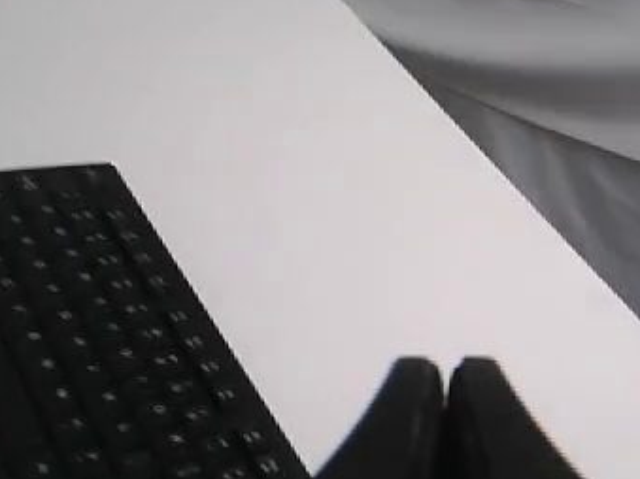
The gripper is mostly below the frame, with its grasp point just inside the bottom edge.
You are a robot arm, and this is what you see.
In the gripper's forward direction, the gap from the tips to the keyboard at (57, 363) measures 11.8 inches.
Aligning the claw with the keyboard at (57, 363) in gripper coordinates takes 7.1 inches left and 6.0 inches down.
